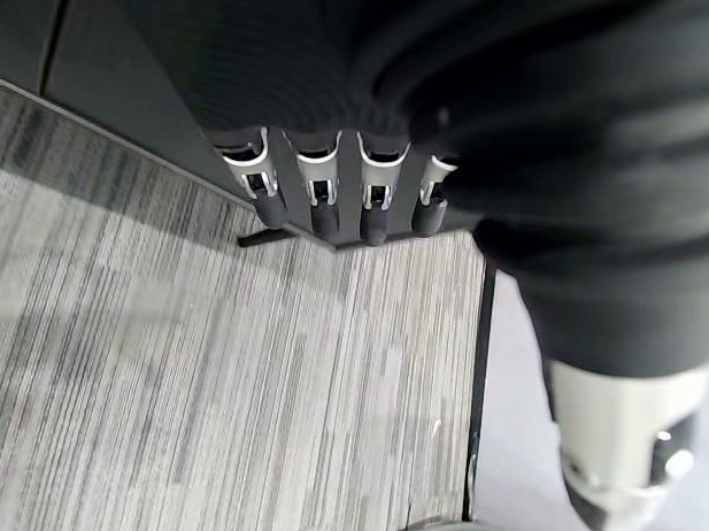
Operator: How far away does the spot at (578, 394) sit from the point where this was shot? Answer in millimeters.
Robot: Approximately 78 millimeters.
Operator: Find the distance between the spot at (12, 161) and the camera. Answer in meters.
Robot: It's roughly 0.539 meters from the lens.
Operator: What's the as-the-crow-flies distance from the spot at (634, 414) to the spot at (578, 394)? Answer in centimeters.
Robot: Best guess: 1.0 centimeters.
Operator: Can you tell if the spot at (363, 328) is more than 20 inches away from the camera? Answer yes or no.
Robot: yes
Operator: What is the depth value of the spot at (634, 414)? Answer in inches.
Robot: Depth: 2.9 inches.
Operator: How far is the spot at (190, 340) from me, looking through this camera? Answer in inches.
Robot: 27.3 inches.
